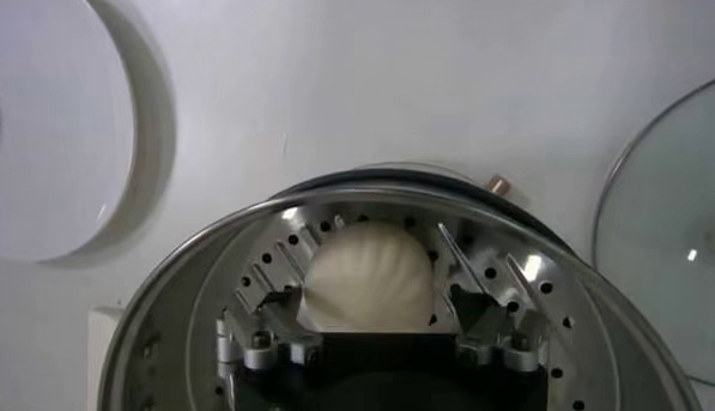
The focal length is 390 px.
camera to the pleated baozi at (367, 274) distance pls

22.8 cm

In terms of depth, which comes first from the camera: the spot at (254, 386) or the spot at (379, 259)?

the spot at (254, 386)

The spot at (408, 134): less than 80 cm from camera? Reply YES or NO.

YES

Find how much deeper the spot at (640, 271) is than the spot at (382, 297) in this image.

12.9 cm

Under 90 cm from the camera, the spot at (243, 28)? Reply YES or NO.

YES

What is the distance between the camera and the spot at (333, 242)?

23.8 cm

